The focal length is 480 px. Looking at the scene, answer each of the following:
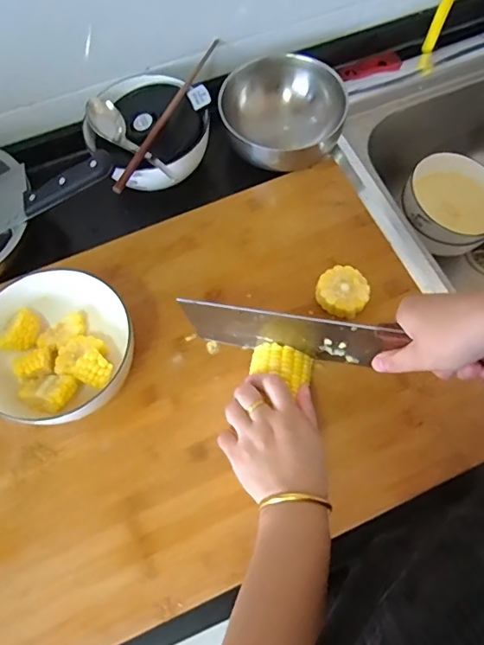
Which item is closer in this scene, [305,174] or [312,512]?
[312,512]

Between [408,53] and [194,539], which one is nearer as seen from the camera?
[194,539]

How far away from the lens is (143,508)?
1.496 ft

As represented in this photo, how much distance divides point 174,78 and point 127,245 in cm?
21.7

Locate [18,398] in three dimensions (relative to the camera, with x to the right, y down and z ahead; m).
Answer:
(-0.212, 0.072, 0.459)

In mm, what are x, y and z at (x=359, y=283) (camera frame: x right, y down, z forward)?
(126, -42, 516)

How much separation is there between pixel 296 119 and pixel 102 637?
59.4 cm

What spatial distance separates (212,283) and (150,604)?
1.037 feet

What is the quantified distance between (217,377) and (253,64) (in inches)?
14.61

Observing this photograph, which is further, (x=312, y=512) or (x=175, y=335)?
(x=175, y=335)

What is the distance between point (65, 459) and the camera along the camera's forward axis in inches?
18.72

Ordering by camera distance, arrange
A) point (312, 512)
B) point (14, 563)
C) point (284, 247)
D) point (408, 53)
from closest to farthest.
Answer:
point (312, 512)
point (14, 563)
point (284, 247)
point (408, 53)

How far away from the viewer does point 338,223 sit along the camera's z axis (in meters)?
0.570

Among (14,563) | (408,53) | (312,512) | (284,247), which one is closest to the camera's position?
(312,512)

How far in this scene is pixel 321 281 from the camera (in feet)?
1.692

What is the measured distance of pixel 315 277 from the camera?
1.795ft

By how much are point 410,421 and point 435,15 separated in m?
0.558

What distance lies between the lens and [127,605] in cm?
42.5

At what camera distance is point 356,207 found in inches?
22.60

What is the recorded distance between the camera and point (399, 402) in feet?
1.601

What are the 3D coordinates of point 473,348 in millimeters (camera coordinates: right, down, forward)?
(156, 17, 326)

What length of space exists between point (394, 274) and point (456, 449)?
0.195 meters

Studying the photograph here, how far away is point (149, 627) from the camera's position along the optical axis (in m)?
0.416
